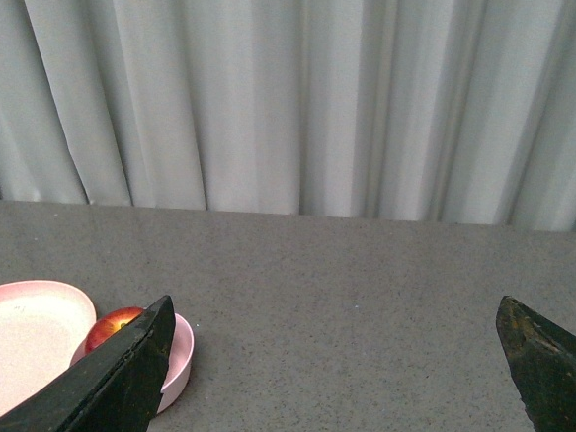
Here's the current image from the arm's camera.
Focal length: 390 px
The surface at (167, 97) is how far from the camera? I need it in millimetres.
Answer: It's about 623 mm away.
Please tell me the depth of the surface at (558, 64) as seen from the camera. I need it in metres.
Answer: It's about 0.590 m away.
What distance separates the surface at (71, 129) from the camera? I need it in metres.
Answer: The depth is 0.657 m.
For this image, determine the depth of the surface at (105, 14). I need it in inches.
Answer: Roughly 23.2 in from the viewpoint.
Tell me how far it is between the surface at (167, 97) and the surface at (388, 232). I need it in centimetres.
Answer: Looks like 42.6 cm.
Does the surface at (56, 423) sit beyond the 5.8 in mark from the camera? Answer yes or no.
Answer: No
